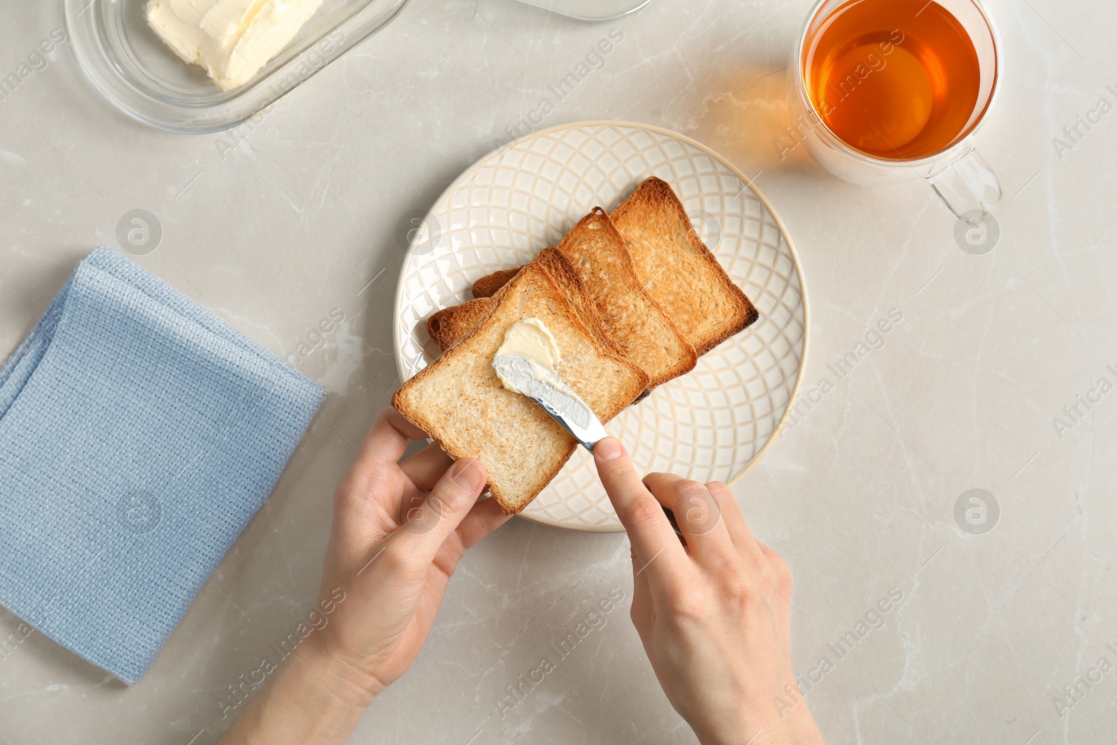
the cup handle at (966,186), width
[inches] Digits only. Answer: 1.2
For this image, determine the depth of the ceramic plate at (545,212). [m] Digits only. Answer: 0.475
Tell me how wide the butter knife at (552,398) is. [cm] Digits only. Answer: 1.6
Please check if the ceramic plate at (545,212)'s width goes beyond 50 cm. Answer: No
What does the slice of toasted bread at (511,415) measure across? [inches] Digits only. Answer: 3.6
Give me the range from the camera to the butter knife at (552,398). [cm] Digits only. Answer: 43.0
